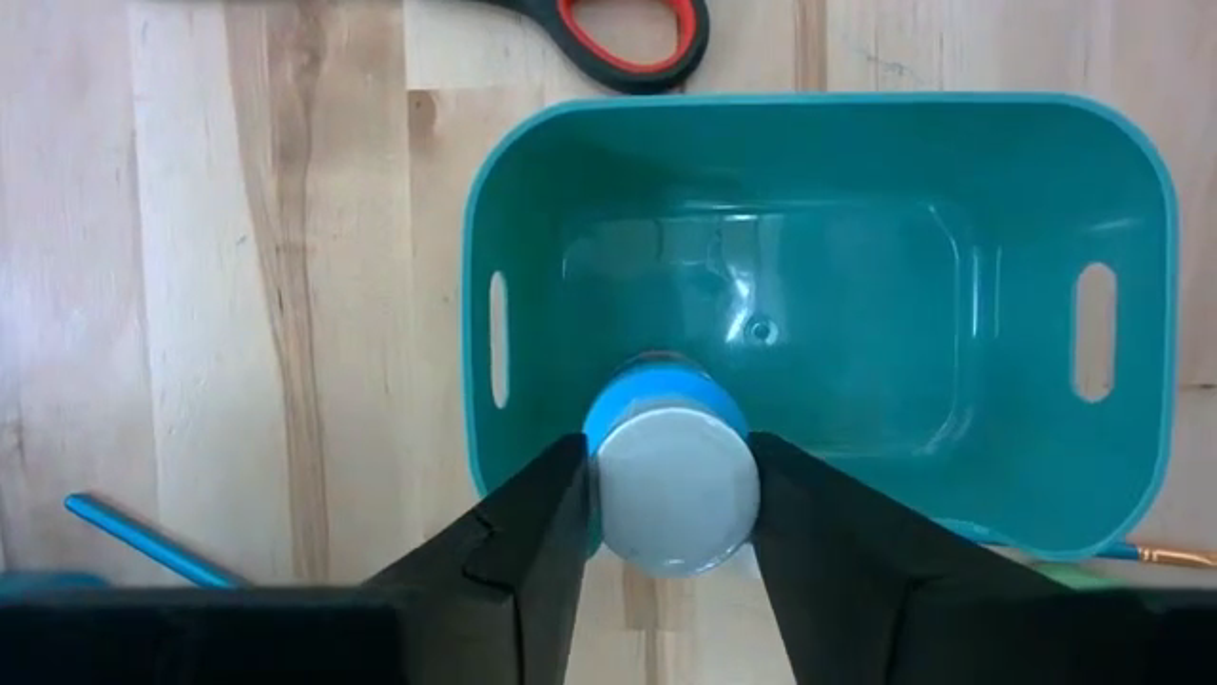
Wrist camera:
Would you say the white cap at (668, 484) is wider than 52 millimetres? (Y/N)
N
